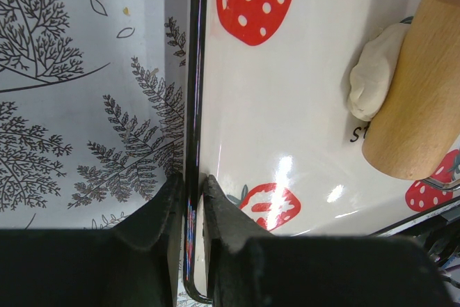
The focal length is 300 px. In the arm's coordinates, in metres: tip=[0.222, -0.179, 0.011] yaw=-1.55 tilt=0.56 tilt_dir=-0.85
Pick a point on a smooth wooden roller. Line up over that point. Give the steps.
Smooth wooden roller: at (438, 89)
Going straight down, the gripper lands at: (191, 180)
Offset right in the image ≈ 0.113 m
Offset up in the image ≈ 0.044 m
Image right, in the arm's axes = (cos(yaw), sin(yaw)) = (cos(-1.55), sin(-1.55)) = (0.021, -1.000)
Image up, in the arm's axes = (-sin(yaw), cos(yaw)) = (1.000, 0.021)
Move = offset right × image right + offset up × image up = 0.113 × (0.021, -1.000) + 0.044 × (1.000, 0.021) = (0.046, -0.112) m
New position = tip + move = (0.222, -0.179) + (0.046, -0.112) = (0.268, -0.291) m
Distance to move = √(0.046² + (-0.112)²) = 0.121 m
Lined up already (within 0.02 m)? 0.121 ≥ 0.02, so no
